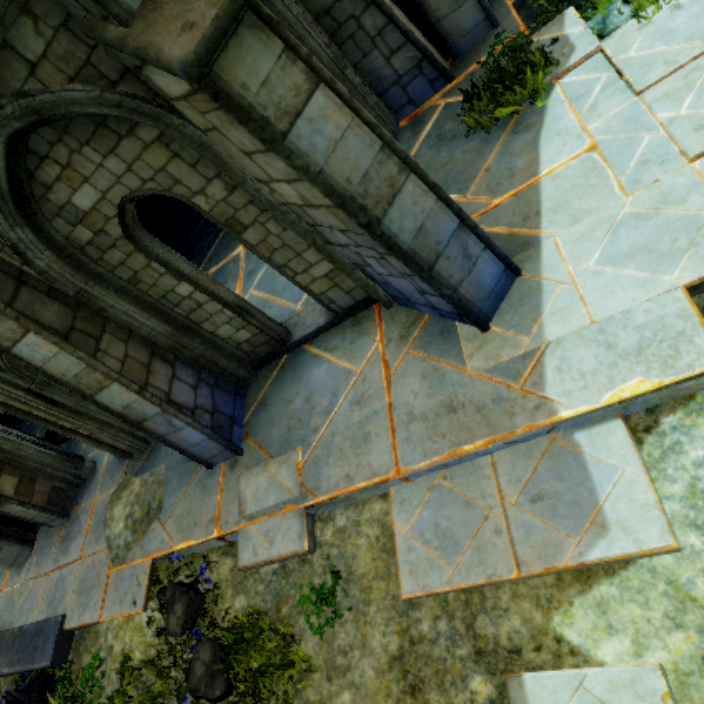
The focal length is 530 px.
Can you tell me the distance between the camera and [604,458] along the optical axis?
4397 mm

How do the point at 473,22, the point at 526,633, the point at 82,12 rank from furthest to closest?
1. the point at 473,22
2. the point at 526,633
3. the point at 82,12

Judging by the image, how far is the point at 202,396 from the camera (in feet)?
22.6

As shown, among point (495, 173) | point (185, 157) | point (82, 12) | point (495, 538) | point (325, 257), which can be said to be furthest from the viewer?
point (495, 173)

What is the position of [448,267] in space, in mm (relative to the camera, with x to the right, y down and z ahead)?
(851, -781, 5071)

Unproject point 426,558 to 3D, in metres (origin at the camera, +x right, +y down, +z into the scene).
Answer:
(0.64, 1.85, 4.90)

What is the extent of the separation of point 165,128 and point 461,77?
5.00 m

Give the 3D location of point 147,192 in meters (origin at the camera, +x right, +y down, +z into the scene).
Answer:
(-2.09, -1.62, 5.17)

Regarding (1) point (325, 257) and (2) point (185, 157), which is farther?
(1) point (325, 257)

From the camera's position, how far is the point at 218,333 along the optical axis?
23.0 feet

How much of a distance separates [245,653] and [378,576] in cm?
180

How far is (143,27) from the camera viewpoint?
342cm

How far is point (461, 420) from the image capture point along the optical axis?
5187 millimetres

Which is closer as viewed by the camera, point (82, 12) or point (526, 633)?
point (82, 12)

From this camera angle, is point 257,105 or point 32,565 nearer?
point 257,105

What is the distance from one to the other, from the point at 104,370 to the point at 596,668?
17.1ft

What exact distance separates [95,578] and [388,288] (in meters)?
6.43

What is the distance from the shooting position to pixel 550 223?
18.5ft

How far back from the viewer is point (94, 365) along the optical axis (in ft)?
18.6

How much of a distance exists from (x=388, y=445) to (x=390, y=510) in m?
0.65

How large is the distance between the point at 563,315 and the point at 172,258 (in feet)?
13.6

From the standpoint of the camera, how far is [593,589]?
411 centimetres

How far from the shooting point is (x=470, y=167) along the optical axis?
22.3ft
